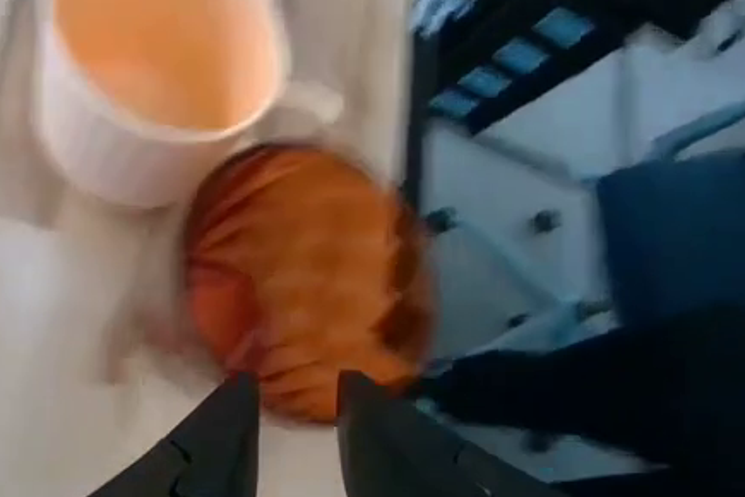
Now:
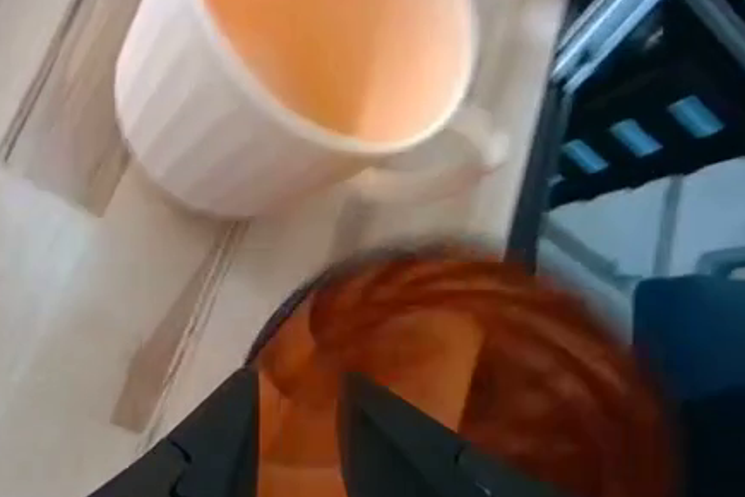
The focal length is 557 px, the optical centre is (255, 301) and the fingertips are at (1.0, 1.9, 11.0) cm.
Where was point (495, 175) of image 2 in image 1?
[376, 121]
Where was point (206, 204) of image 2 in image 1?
[130, 200]
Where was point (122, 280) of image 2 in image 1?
[80, 274]
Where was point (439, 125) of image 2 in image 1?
[269, 103]
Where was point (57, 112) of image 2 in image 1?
[6, 155]
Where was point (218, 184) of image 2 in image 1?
[127, 187]
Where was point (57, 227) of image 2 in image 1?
[22, 246]
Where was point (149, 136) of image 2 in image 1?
[71, 164]
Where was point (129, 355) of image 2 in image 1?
[98, 332]
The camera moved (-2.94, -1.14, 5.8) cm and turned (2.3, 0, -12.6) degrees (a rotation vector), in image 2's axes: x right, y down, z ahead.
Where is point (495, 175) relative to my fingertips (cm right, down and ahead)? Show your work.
Same point in image 1: (376, 121)
Lens distortion: small
Without the rotation = (376, 121) rotated by (-2.3, 0, 12.6) degrees = (408, 175)
Disparity in x = 408 − 495 = -87 px
Pixels from centre = 408 − 255 = 153 px
Depth = (focal length × move right − pixels from centre × move ahead) / disparity = (557 × (-2.94) − 153 × 5.8) / (-87) = (-1637.58 − 887.4) / (-87) = -2524.98 / (-87) = 29.0 cm
Right of the camera ≈ 12.7 cm
Down from the camera ≈ -6.6 cm
Offset = (right, down, depth) − fingertips = (12.7, -6.6, 29.0) − (1.0, 1.9, 11.0) = (11.7, -8.5, 18.0) cm
If I closed now, would that point be between the fingertips? no
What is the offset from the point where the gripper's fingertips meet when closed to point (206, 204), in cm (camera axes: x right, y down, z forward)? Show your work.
Same point in image 1: (130, 200)
Lens distortion: small
Without the rotation = (130, 200) rotated by (-2.3, 0, 12.6) degrees = (153, 198)
Disparity in x = 153 − 206 = -53 px
Pixels from centre = 153 − 255 = -102 px
Depth = (focal length × move right − pixels from centre × move ahead) / disparity = (557 × (-2.94) − (-102) × 5.8) / (-53) = (-1637.58 − (-591.6)) / (-53) = -1045.98 / (-53) = 19.7 cm
Right of the camera = (x − centre x) × depth / focal length = (206 − 255) × 19.7 / 557 = -1.7 cm
Down from the camera = (y − centre y) × depth / focal length = (204 − 301) × 19.7 / 557 = -3.4 cm
Offset = (right, down, depth) − fingertips = (-1.7, -3.4, 19.7) − (1.0, 1.9, 11.0) = (-2.7, -5.3, 8.7) cm
If I closed now, would that point be between the fingertips? no
